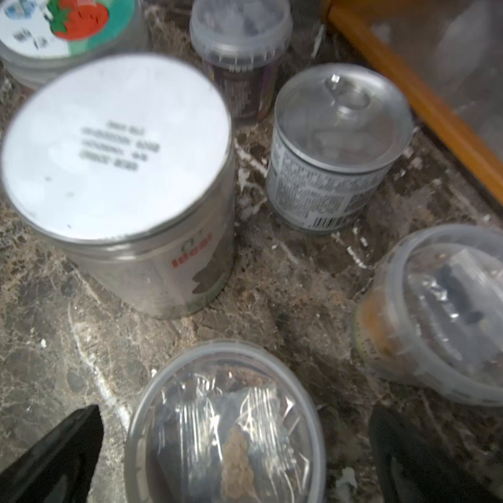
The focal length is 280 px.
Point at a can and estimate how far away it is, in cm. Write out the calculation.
Pixel: (342, 114)
Endpoints: (275, 108), (380, 181)
Size in the image = √((380 - 275)² + (181 - 108)²) = 128 px
Real size ≈ 6.8 cm
Distance = focal length × real size / size in the image = 280 × 6.8 / 128 = 14.9 cm
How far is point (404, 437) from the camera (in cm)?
7.5
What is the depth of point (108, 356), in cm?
16.7
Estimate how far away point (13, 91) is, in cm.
25.7
